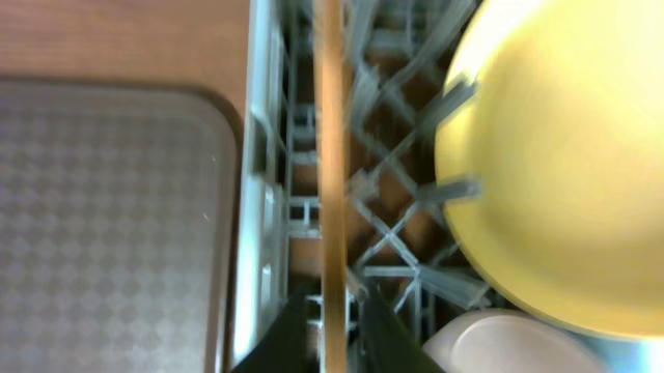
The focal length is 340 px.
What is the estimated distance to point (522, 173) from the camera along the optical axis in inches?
7.64

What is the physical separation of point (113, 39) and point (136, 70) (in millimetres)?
33

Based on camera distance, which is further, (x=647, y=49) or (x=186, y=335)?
(x=186, y=335)

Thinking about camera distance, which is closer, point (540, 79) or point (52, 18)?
point (540, 79)

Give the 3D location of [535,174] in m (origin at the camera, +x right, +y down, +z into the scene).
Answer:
(0.116, -0.006, 0.187)

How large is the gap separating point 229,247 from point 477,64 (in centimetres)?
20.5

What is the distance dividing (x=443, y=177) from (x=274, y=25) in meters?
0.140

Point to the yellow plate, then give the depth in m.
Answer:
(561, 165), 0.176 m

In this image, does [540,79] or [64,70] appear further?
[64,70]

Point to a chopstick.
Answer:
(331, 177)

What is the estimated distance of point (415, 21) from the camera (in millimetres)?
259

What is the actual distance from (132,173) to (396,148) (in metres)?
0.195

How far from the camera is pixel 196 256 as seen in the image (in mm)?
240

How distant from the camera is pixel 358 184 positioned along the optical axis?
0.245 m

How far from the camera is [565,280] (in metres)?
0.169

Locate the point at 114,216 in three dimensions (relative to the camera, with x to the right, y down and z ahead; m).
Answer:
(-0.154, 0.022, 0.241)

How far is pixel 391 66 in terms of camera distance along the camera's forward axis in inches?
10.15

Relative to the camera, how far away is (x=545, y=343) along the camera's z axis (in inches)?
7.38

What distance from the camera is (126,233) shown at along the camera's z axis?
240 millimetres

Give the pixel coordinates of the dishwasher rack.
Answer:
[259,207]
